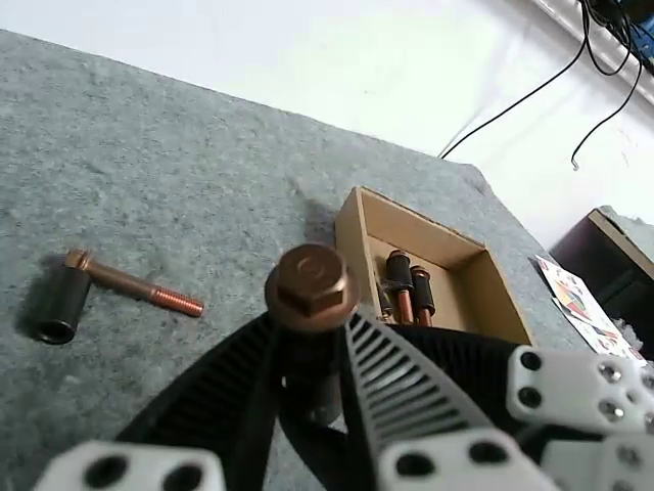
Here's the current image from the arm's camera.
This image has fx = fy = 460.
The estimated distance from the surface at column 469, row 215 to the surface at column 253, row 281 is 32.6 centimetres.
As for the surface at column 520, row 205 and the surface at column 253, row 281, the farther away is the surface at column 520, row 205.
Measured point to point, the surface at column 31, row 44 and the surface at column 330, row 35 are 31.5 centimetres apart.
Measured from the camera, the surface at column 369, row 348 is 10.3 centimetres away.
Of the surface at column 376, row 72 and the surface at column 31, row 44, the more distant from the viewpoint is the surface at column 376, row 72.
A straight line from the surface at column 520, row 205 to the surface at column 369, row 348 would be 106.9 centimetres long.
